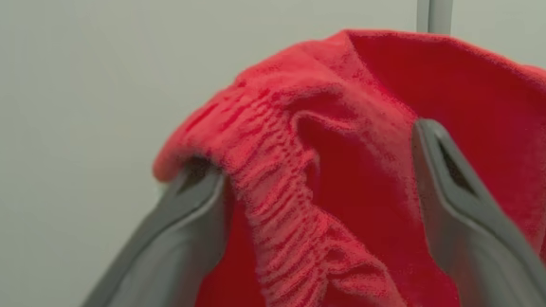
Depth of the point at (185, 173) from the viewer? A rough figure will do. around 9 cm
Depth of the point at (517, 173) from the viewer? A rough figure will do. around 16 cm
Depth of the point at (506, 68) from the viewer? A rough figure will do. around 15 cm
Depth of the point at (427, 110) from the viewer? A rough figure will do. around 15 cm
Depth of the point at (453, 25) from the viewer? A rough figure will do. around 77 cm
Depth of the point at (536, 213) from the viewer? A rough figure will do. around 17 cm
